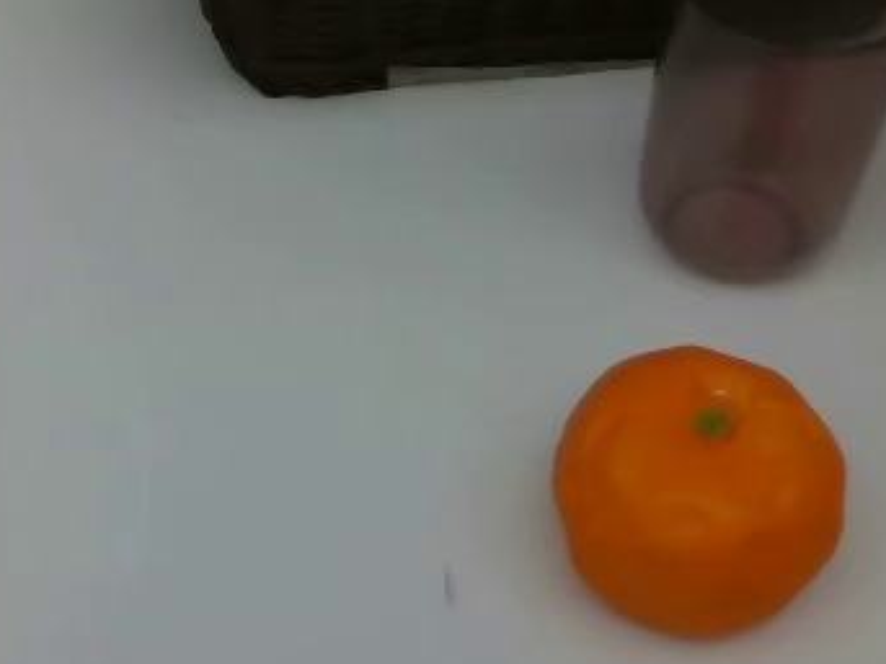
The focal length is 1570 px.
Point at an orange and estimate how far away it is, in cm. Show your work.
Pixel: (701, 489)
Edge pixels: (591, 387), (797, 593)
Apparent span = sqrt((797 - 591)**2 + (593 - 387)**2) = 291 px
Actual span ~ 7.5 cm
Depth = focal length * actual span / apparent span = 1570 * 7.5 / 291 = 40.5 cm
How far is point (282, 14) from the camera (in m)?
0.516
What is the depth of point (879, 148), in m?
0.532
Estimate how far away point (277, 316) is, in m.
0.493
